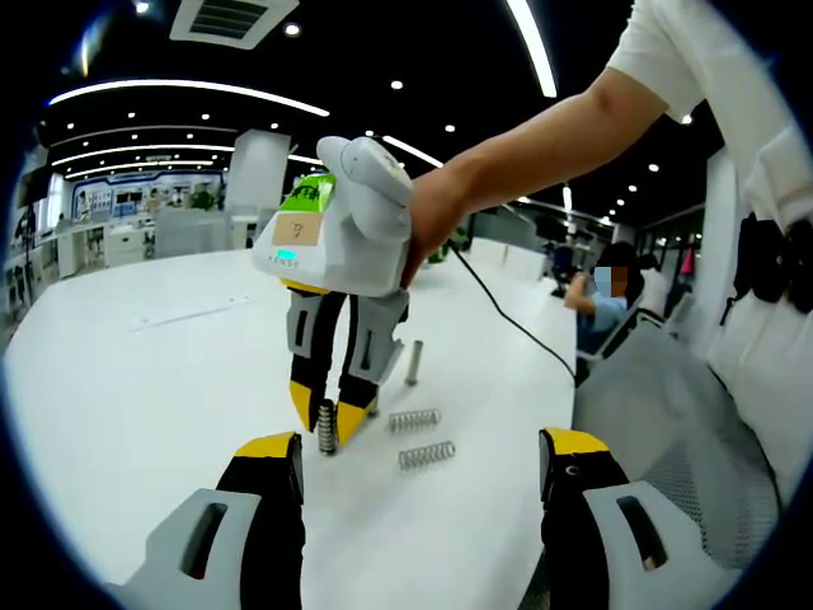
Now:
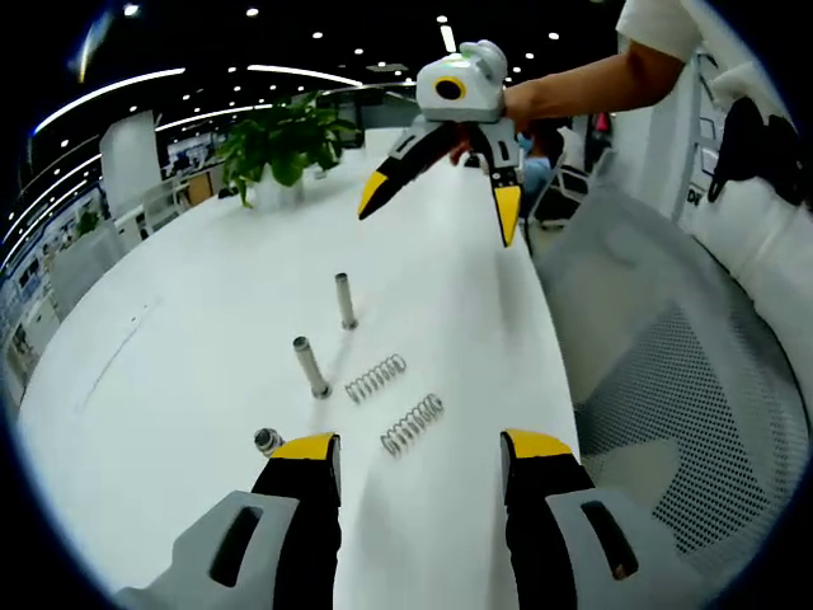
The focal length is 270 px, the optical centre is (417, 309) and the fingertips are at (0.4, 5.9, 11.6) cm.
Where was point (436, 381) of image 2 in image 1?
[458, 437]
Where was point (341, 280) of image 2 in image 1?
[417, 345]
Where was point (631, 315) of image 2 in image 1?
[649, 445]
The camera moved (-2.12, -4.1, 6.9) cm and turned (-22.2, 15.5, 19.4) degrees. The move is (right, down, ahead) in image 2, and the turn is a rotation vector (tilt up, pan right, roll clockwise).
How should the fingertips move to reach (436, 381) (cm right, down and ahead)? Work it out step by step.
Same point in image 1: (458, 437)
Lens distortion: too large to triangulate
Depth ≈ 21.9 cm
Right of the camera ≈ 1.6 cm
Down from the camera ≈ 6.0 cm
Offset = (right, down, depth) − fingertips = (1.6, 6.0, 21.9) − (0.4, 5.9, 11.6) = (1.2, 0.1, 10.3) cm
Is that point where the fingertips would close? no
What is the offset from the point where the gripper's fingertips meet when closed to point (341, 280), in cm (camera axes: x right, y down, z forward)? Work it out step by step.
Same point in image 1: (417, 345)
Lens distortion: small
Corrected for the turn = (417, 345) rotated by (22.2, -15.5, -19.4) degrees = (336, 250)
Parallax in y = 250 − 280 = -30 px
Pixels from centre = 250 − 309 = -59 px
Depth = (focal length × move down − pixels from centre × move ahead) ÷ parallax = (270 × (-4.1) − (-59) × 6.9) ÷ (-30) = (-1107 − (-407.1)) ÷ (-30) = -699.9 ÷ (-30) = 23.3 cm
Right of the camera ≈ -6.8 cm
Down from the camera ≈ -2.6 cm
Offset = (right, down, depth) − fingertips = (-6.8, -2.6, 23.3) − (0.4, 5.9, 11.6) = (-7.2, -8.5, 11.7) cm
Is that point where the fingertips would close? no
